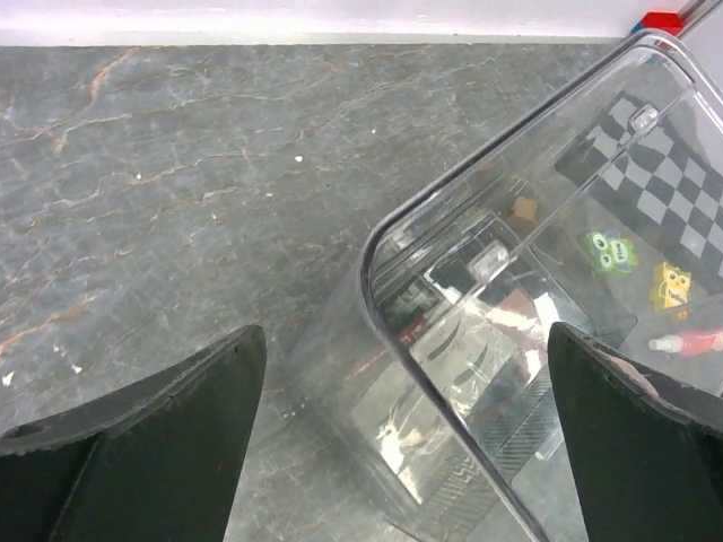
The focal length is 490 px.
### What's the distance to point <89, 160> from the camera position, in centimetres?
48.8 centimetres, roughly.

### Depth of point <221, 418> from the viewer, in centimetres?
Approximately 11.7 centimetres.

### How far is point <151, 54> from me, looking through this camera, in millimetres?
Roughly 537 millimetres from the viewpoint.

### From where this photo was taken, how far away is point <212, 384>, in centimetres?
11.2 centimetres, roughly.

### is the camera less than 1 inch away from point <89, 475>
No.

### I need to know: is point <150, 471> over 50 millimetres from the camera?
Yes.

